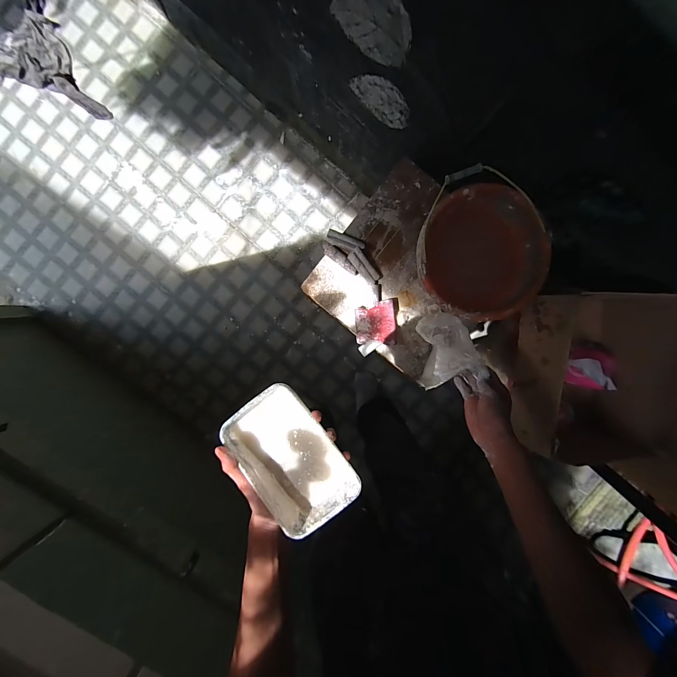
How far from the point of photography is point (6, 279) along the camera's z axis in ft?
3.661

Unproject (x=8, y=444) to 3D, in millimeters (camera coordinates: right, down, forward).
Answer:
(-800, 256, 701)

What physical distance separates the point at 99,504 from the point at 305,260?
38.78 inches

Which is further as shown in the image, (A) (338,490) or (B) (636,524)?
(B) (636,524)

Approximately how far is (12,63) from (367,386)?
176.2 cm

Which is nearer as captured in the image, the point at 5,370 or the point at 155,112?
the point at 5,370

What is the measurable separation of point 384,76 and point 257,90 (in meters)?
0.682

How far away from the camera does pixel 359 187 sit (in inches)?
44.11

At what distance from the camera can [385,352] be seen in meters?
0.799

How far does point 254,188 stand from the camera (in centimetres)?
115.2

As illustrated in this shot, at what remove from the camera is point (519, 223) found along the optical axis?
0.607m

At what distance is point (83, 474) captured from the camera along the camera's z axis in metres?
0.755

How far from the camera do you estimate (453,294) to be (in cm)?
68.0

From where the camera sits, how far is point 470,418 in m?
0.484

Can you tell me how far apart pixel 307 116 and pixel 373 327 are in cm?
80.2

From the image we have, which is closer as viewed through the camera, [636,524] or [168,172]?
[636,524]

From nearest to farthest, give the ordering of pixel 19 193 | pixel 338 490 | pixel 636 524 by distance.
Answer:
pixel 338 490 < pixel 636 524 < pixel 19 193

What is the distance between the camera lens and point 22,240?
3.650 feet

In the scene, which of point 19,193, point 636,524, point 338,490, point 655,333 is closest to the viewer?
point 338,490

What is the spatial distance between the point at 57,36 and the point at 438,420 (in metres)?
2.039

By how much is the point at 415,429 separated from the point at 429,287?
2.603 ft

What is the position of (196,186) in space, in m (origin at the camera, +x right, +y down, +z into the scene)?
(-0.561, -0.600, 1.141)

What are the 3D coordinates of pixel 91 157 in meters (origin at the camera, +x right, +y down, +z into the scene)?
(-0.948, -0.694, 1.111)
